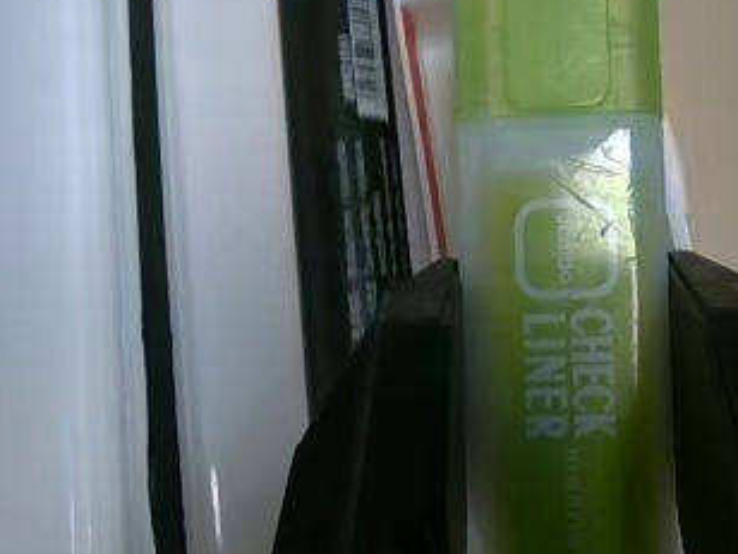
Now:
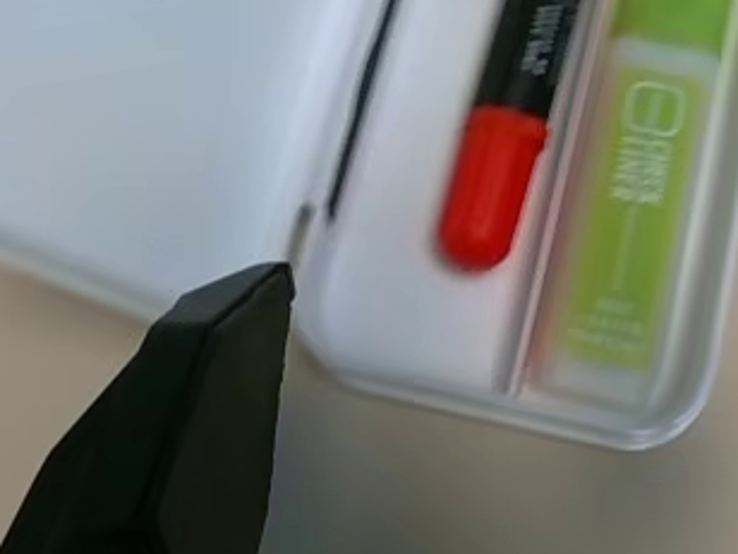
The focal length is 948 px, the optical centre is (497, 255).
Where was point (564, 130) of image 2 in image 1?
hidden
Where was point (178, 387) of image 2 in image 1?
on the gripper
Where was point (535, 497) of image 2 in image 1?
out of view
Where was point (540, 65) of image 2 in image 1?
hidden
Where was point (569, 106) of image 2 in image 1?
hidden
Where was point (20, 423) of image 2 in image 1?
out of view
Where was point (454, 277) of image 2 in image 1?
out of view
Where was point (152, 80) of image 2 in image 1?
out of view
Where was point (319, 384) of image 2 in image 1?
out of view
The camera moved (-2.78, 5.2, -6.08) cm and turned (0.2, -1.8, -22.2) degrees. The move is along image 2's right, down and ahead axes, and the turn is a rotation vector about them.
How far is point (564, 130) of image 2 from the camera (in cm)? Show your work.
Match in image 1: hidden, so can't triangulate
Depth ≈ 21.0 cm
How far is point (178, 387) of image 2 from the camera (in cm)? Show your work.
Match in image 1: it moves with the camera, so can't triangulate
Depth ≈ 9.0 cm
